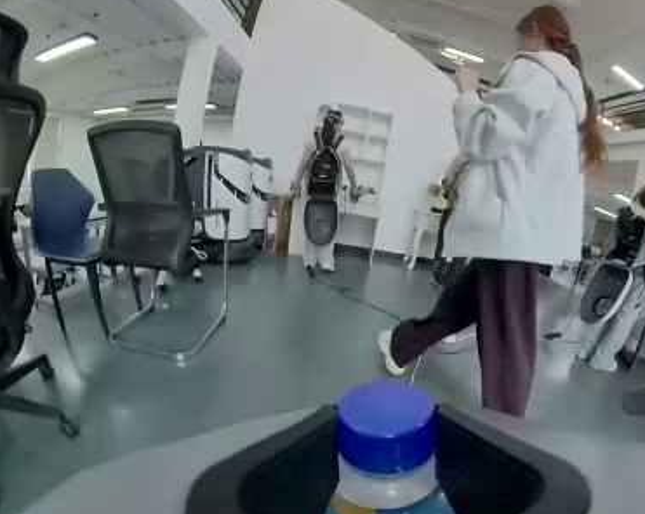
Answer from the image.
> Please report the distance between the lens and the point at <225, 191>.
241.7 centimeters
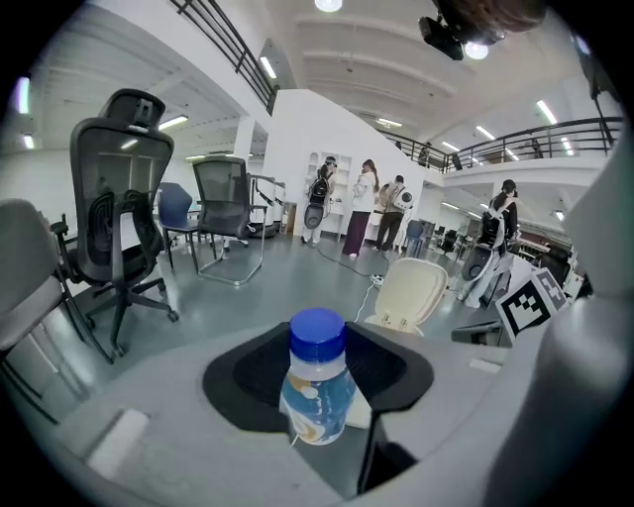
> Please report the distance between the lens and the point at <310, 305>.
111.0 centimeters
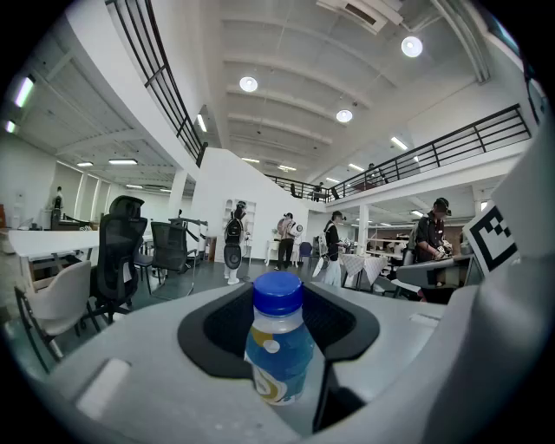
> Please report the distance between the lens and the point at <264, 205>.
433.2 centimeters
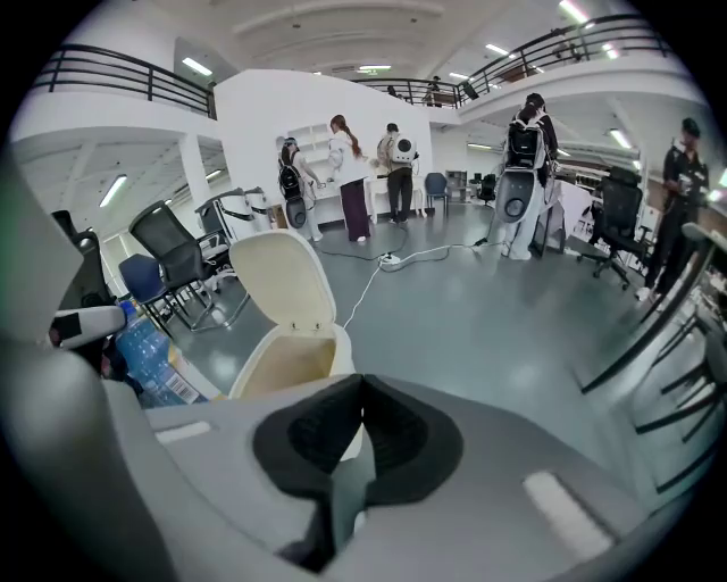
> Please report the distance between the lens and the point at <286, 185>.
208.8 centimeters
